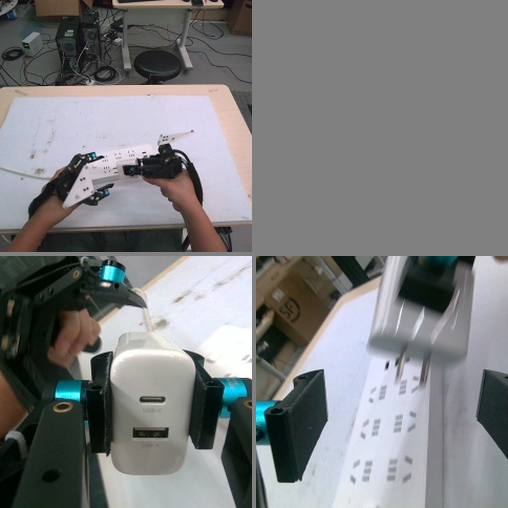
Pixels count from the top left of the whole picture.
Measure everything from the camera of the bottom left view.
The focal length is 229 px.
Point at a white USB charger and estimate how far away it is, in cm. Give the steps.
Position in the image: (151, 403)
Opposite edges: (112, 401), (191, 401)
Apparent span = 191 − 112 = 79 px
True span ≈ 3.2 cm
Distance = focal length × true span ÷ apparent span = 229 × 3.2 ÷ 79 = 9.3 cm
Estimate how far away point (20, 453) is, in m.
0.071
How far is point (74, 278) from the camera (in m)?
0.151
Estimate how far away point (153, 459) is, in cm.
10.0
